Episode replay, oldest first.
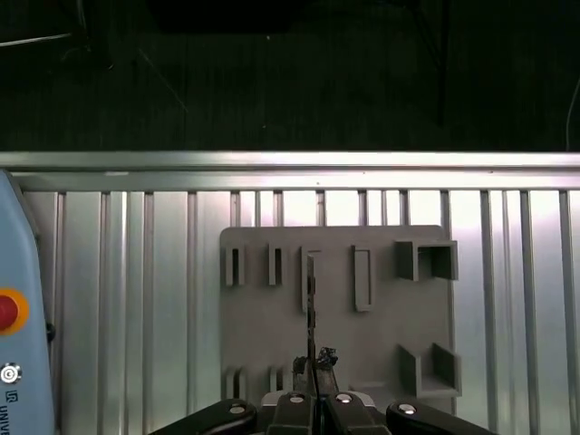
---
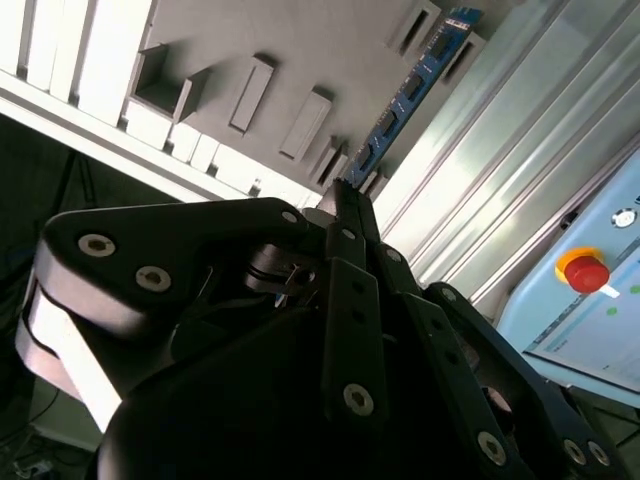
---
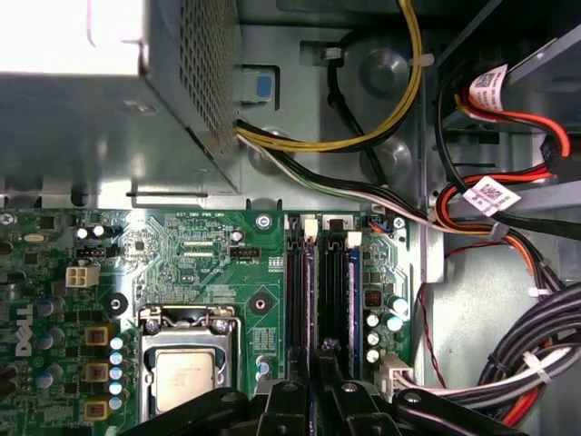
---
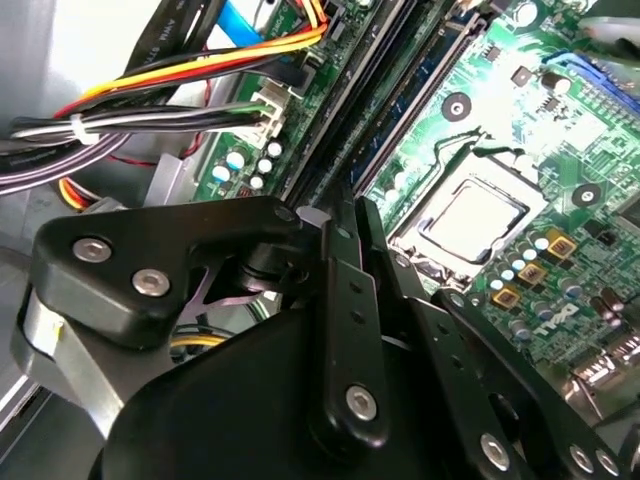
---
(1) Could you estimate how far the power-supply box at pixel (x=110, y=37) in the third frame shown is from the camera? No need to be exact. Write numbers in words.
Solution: five centimetres
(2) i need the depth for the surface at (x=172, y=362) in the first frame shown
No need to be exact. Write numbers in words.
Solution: thirty-two centimetres
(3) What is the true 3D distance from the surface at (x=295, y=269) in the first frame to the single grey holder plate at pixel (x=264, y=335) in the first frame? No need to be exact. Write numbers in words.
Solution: seven centimetres
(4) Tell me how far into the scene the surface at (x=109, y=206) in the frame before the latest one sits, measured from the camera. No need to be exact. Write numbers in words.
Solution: nineteen centimetres
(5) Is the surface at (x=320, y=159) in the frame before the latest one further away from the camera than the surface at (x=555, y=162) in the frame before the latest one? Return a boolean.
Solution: true
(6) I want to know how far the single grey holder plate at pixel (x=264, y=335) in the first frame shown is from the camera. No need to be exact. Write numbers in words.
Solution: thirty-two centimetres
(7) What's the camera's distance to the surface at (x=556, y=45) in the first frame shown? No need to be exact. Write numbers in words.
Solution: one hundred nineteen centimetres
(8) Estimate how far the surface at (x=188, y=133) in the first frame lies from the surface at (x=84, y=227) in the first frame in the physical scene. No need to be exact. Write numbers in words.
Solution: eighty-seven centimetres
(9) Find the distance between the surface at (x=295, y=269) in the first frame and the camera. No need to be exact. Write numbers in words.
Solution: thirty-two centimetres
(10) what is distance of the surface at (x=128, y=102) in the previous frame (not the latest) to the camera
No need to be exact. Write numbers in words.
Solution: six centimetres
